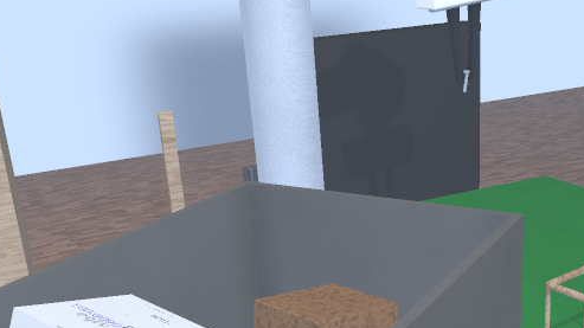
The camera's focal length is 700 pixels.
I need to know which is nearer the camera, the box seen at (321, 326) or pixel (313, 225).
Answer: the box seen at (321, 326)
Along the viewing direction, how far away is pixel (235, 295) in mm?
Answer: approx. 643mm
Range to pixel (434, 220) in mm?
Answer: approx. 544mm
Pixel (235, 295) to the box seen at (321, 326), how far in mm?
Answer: approx. 192mm
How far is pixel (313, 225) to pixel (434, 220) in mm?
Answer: approx. 117mm
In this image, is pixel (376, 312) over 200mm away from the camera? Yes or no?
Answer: yes
